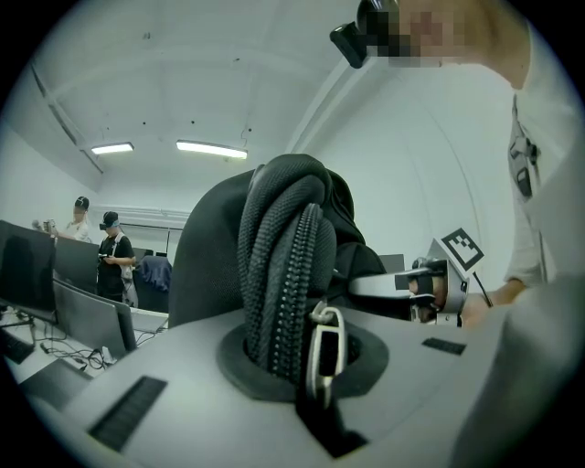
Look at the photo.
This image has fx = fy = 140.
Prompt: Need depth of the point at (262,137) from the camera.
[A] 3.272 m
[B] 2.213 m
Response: [B] 2.213 m

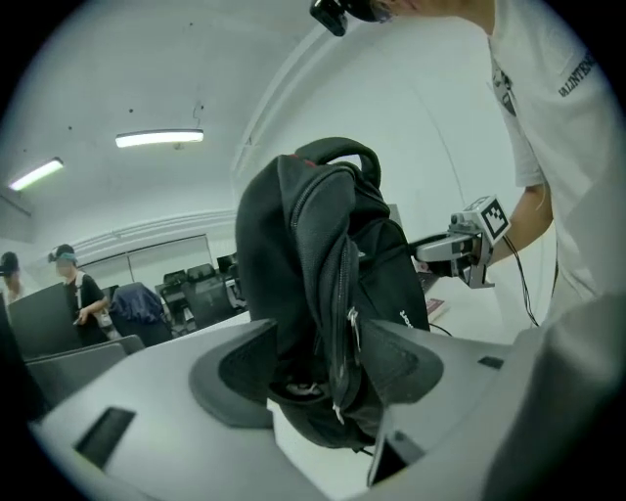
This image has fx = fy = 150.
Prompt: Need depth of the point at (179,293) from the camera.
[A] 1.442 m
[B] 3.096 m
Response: [A] 1.442 m

